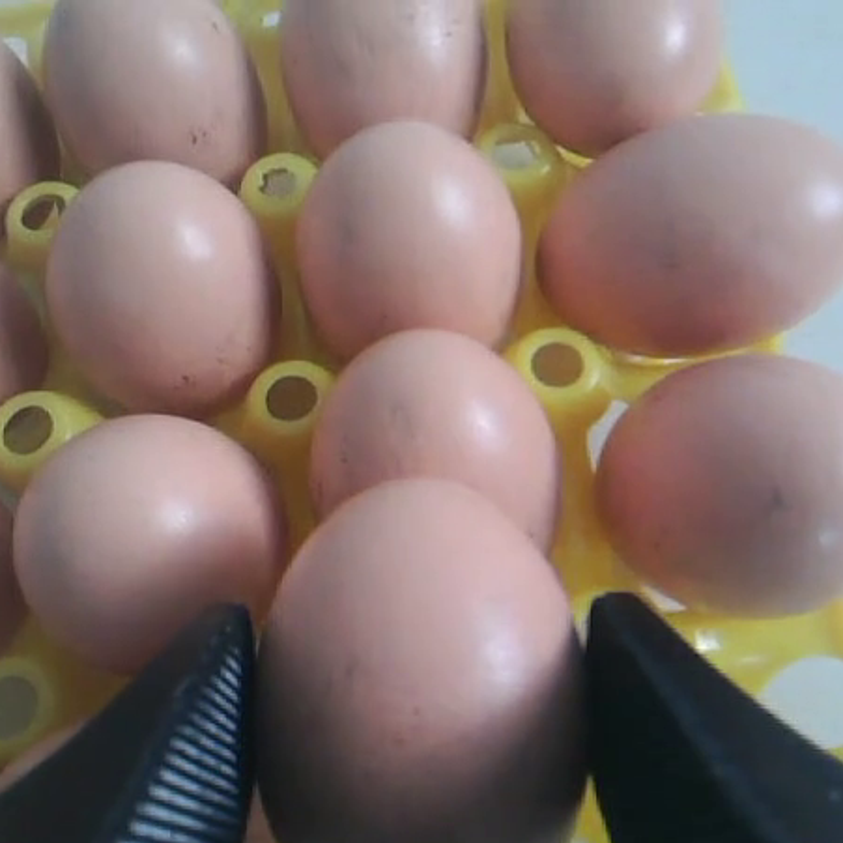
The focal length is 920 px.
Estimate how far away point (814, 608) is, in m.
0.138
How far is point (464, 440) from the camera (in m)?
0.129
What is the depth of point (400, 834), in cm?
9.3
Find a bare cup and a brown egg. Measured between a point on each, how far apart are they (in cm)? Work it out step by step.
Bare cup: at (821, 703), depth ~ 18.5 cm
Brown egg: at (421, 720), depth ~ 9.3 cm
Gap across the image ~ 8.5 cm
Depth gap = 18.5 - 9.3 = 9.2 cm
Distance = sqrt(gap across the image**2 + depth gap**2) = sqrt(8.5**2 + 9.2**2) = 12.5 cm
